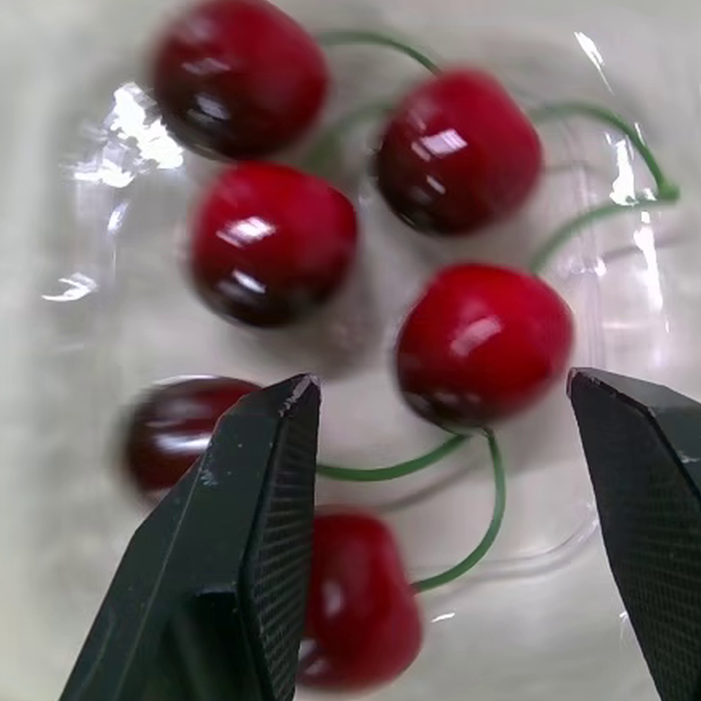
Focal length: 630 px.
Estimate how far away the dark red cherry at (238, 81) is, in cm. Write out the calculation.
Actual size ≈ 2.8 cm
Endpoints: (168, 30), (305, 130)
Apparent size = √((305 - 168)² + (130 - 30)²) = 170 px
Distance from the camera = focal length · actual size / apparent size = 630 · 2.8 / 170 = 10.4 cm
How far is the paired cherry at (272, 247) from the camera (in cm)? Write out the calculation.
Actual size ≈ 2.9 cm
Endpoints: (193, 217), (345, 276)
Apparent size = √((345 - 193)² + (276 - 217)²) = 163 px
Distance from the camera = focal length · actual size / apparent size = 630 · 2.9 / 163 = 11.2 cm
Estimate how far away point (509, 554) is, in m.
0.127
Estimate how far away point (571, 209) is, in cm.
13.5
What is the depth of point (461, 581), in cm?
12.5
